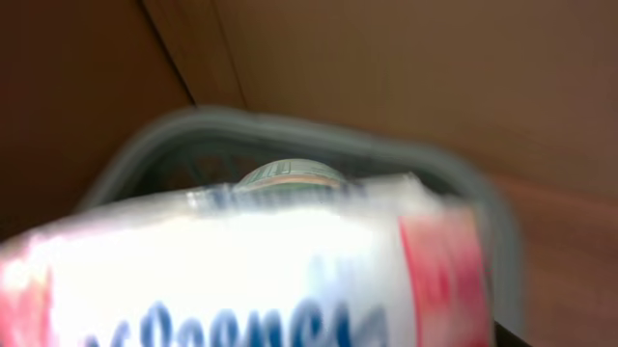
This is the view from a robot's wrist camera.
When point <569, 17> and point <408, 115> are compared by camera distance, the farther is point <408, 115>.
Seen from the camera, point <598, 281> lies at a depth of 16 in.
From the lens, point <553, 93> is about 15 in away.
